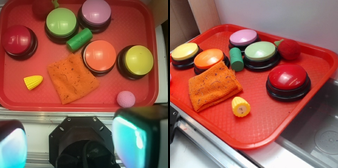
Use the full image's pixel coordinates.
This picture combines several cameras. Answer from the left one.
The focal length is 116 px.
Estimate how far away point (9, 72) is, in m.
0.286
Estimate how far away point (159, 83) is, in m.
0.304
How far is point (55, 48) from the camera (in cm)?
29.2
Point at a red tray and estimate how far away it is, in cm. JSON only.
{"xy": [150, 34], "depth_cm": 29.3}
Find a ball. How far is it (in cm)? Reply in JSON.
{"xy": [126, 99], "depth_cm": 26.3}
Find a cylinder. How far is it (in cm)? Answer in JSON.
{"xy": [79, 39], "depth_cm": 26.6}
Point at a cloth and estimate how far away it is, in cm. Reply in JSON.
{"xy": [71, 77], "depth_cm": 26.3}
